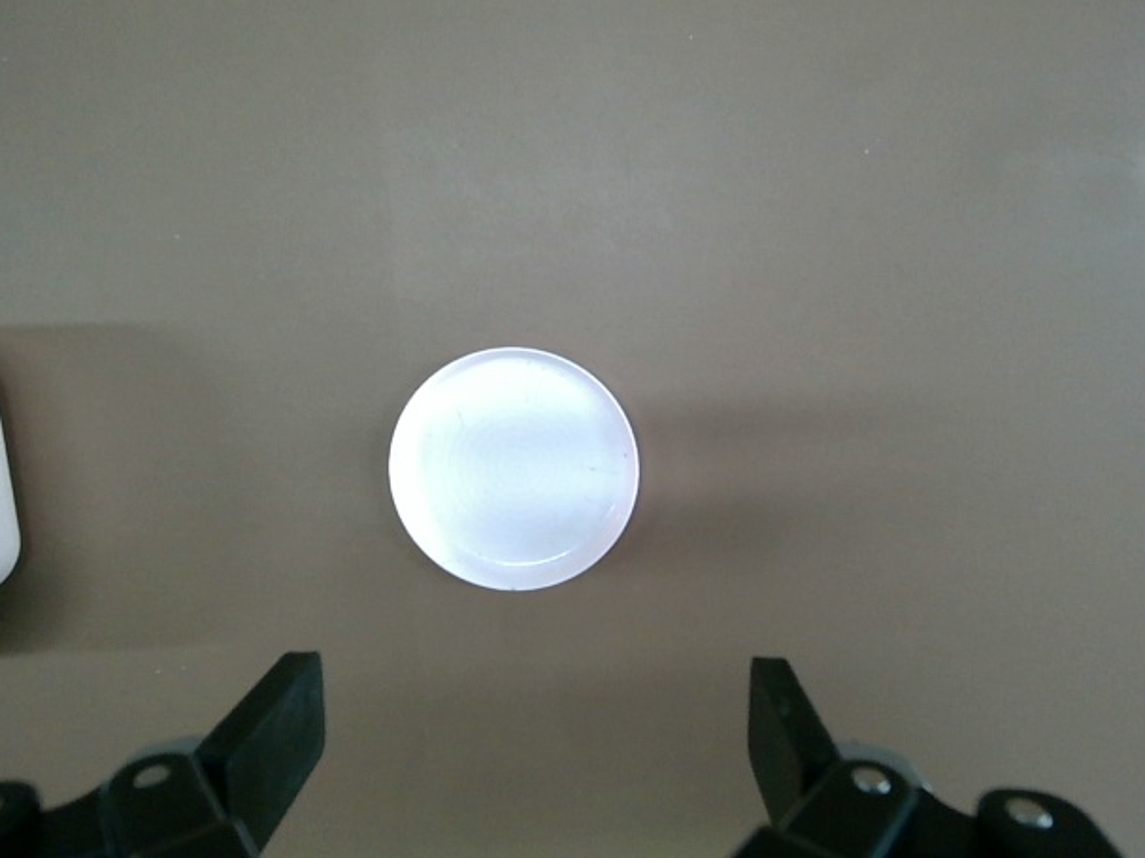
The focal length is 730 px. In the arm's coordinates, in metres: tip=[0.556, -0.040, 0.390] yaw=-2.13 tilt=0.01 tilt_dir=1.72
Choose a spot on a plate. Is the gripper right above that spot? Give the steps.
Plate: pixel (514, 451)
Spot straight below the gripper: (576, 424)
Gap right in the image: about -0.047 m
Gap up in the image: about -0.020 m
Image right, in the arm's axes = (cos(yaw), sin(yaw)) = (cos(-2.13), sin(-2.13)) = (-0.531, -0.848)
Image up, in the arm's axes = (-sin(yaw), cos(yaw)) = (0.848, -0.531)
Move = gap right * image right + gap up * image up = -0.047 * (-0.531, -0.848) + (-0.020) * (0.848, -0.531) = (0.008, 0.050) m
Target = tip + move = (0.556, -0.040) + (0.008, 0.050) = (0.564, 0.010) m
Distance to move = sqrt(0.008^2 + 0.050^2) = 0.051 m
Lined up (within 0.02 m)? 0.051 >= 0.02, so no
